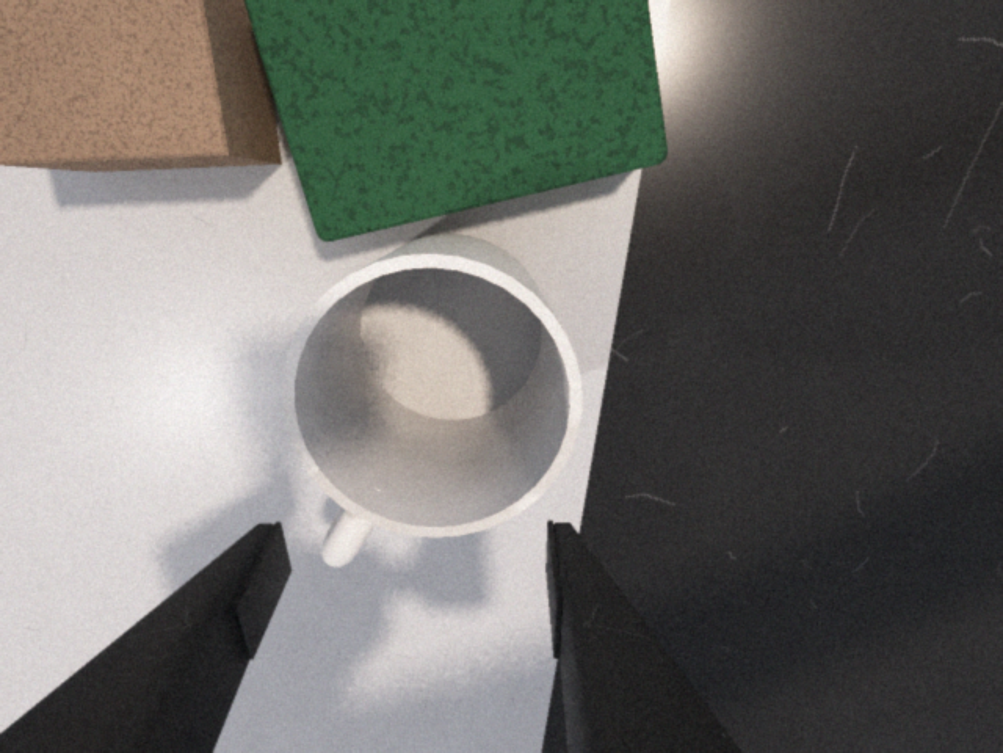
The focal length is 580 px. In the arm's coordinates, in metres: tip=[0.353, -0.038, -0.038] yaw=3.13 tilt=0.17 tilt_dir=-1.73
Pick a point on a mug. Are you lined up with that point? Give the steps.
Mug: pixel (431, 392)
Spot straight below the gripper: (420, 528)
Error right in the picture ~ -0.004 m
Error up in the picture ~ 0.011 m
Picture right, in the arm's axes = (cos(yaw), sin(yaw)) = (cos(3.13), sin(3.13)) = (-1.000, 0.012)
Picture up, in the arm's axes = (-sin(yaw), cos(yaw)) = (-0.012, -1.000)
Move = error right * picture right + error up * picture up = -0.004 * (-1.000, 0.012) + 0.011 * (-0.012, -1.000) = (0.004, -0.011) m
Target = tip + move = (0.353, -0.038) + (0.004, -0.011) = (0.357, -0.049) m
Distance to move = sqrt(0.004**2 + (-0.011)**2) = 0.012 m
Lined up (within 0.02 m)? 0.012 < 0.02, so yes
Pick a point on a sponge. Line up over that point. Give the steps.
Sponge: pixel (456, 101)
Spot straight below the gripper: (420, 528)
Error right in the picture ~ 0.010 m
Error up in the picture ~ 0.109 m
Picture right, in the arm's axes = (cos(yaw), sin(yaw)) = (cos(3.13), sin(3.13)) = (-1.000, 0.012)
Picture up, in the arm's axes = (-sin(yaw), cos(yaw)) = (-0.012, -1.000)
Move = error right * picture right + error up * picture up = 0.010 * (-1.000, 0.012) + 0.109 * (-0.012, -1.000) = (-0.011, -0.109) m
Target = tip + move = (0.353, -0.038) + (-0.011, -0.109) = (0.342, -0.147) m
Distance to move = sqrt((-0.011)**2 + (-0.109)**2) = 0.110 m
Lined up to begin with (within 0.02 m)? 0.110 >= 0.02, so no
